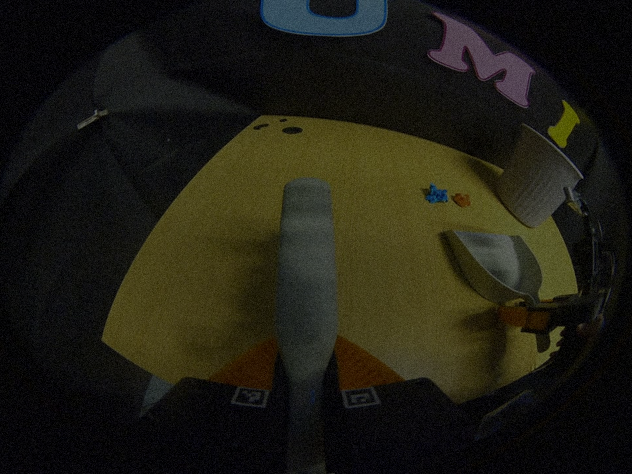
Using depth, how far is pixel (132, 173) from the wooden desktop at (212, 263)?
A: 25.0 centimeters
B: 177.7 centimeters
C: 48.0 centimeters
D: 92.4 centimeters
C
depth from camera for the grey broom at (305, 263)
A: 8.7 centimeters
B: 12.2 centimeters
B
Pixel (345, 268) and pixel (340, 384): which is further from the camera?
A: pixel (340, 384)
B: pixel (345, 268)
B
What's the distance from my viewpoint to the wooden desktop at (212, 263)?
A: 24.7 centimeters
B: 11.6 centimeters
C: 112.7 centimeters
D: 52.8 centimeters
A
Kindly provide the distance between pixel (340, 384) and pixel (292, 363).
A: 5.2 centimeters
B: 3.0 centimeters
B
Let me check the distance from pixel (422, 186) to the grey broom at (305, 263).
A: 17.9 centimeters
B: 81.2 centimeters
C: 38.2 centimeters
C
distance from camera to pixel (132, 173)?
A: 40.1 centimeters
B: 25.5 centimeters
A
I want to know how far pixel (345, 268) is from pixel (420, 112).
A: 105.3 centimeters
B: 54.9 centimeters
B
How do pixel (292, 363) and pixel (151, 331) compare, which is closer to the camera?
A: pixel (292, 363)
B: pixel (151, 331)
A
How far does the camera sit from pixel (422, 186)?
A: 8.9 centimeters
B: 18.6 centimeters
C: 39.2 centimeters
C
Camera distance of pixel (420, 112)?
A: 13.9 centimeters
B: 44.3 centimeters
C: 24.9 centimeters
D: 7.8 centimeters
B
